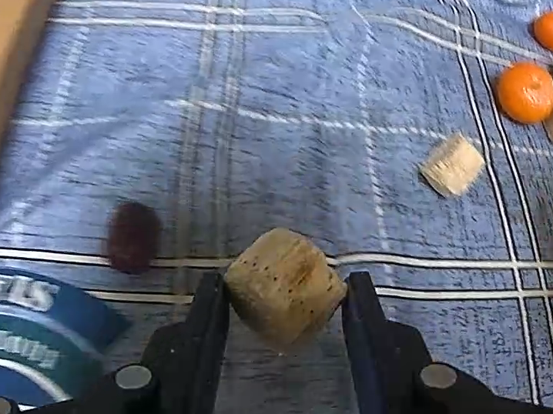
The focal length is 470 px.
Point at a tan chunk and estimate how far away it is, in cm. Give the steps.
Location: (285, 298)
Endpoints: (246, 248), (321, 328)
Apparent span = √((321 − 246)² + (328 − 248)²) = 110 px
Real span ≈ 2.6 cm
Depth = focal length × real span ÷ apparent span = 470 × 2.6 ÷ 110 = 11.1 cm
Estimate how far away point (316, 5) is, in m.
0.27
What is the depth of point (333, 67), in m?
0.24
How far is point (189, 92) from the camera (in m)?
0.21
